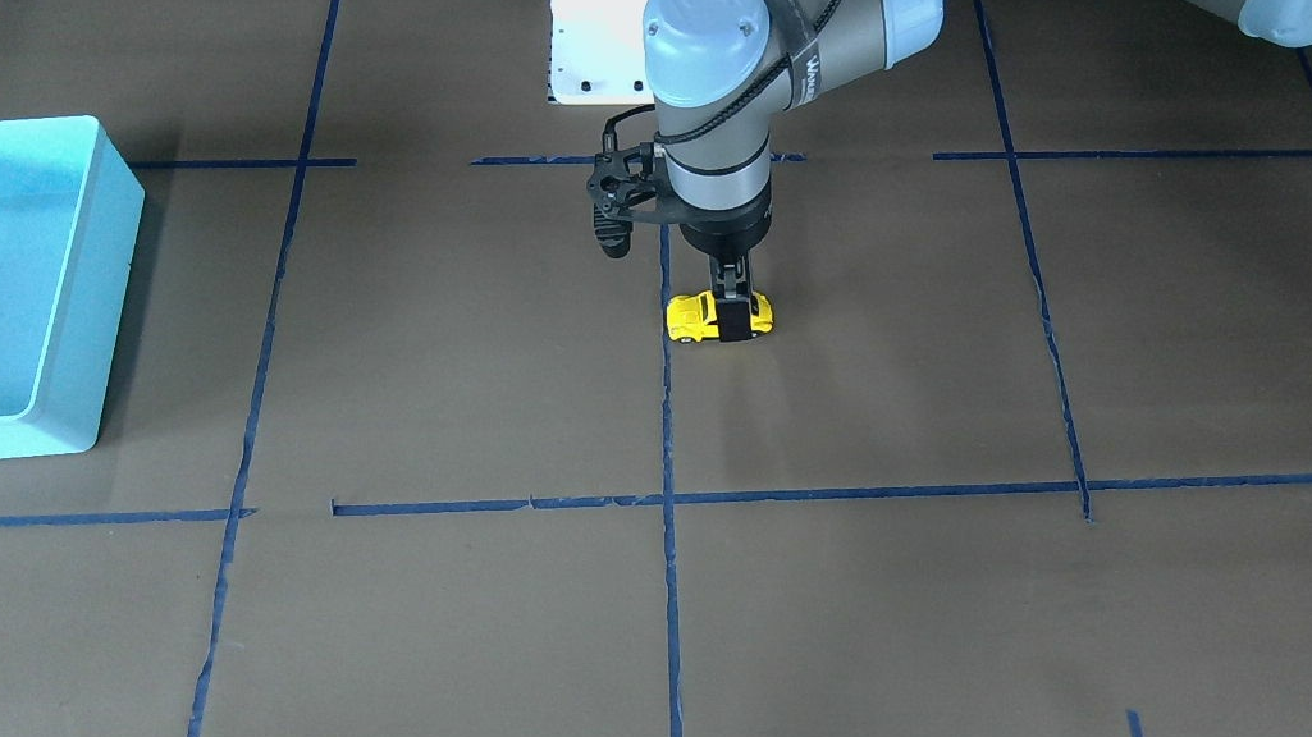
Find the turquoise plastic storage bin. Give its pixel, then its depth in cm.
(22, 233), 91.8 cm
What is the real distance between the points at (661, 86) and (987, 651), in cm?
55.6
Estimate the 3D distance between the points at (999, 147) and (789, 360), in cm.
37.5
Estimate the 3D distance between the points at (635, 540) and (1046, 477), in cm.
40.2
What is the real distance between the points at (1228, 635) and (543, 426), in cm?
66.7
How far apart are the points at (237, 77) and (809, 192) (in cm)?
67.2
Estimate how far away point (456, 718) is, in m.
0.751
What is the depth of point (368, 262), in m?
0.922
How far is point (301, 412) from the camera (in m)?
0.854
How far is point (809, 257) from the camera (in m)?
0.956
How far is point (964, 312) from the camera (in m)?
0.930
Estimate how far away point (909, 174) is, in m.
1.005
